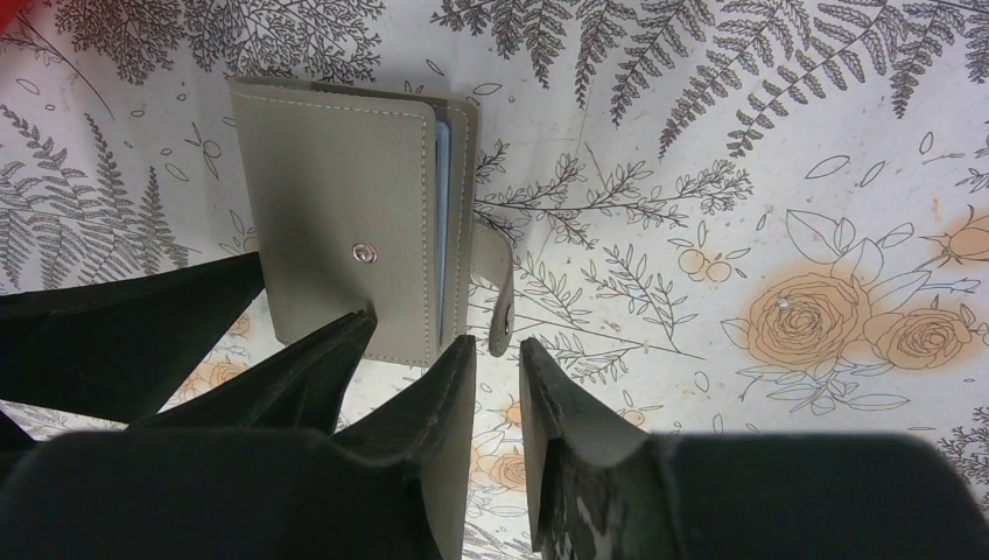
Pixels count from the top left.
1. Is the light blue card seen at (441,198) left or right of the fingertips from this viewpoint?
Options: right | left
left
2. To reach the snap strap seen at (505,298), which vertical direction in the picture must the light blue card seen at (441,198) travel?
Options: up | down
down
